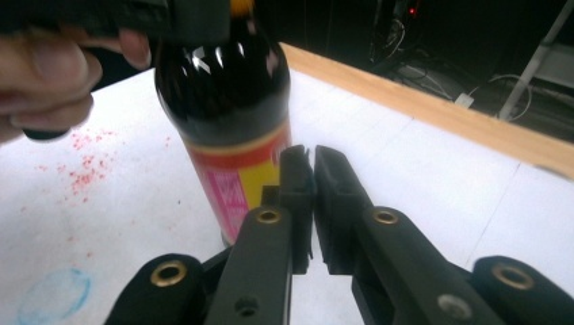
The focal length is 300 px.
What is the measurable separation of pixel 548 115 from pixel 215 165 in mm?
1956

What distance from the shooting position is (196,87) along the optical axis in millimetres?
116

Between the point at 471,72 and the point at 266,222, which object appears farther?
the point at 471,72

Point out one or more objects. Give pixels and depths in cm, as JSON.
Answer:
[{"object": "label", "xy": [237, 176], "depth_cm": 14.8}]

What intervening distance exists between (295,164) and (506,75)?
1.778 meters

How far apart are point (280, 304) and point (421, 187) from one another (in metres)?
0.278

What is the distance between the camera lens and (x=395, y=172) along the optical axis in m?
0.305

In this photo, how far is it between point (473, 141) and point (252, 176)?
0.326 m

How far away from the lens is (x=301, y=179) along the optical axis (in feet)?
0.285

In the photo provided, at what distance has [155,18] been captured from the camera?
0.102 metres

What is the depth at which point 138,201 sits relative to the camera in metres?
0.288

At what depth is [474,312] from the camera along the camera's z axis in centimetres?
4.4

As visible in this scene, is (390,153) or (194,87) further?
(390,153)

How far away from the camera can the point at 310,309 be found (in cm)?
21.2

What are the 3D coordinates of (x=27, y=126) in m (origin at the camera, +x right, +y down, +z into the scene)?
(-0.132, -0.018, 0.149)

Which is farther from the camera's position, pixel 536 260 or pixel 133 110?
pixel 133 110

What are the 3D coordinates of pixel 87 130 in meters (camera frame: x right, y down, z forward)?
(-0.253, -0.040, 0.371)

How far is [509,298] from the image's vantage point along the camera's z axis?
0.161 feet
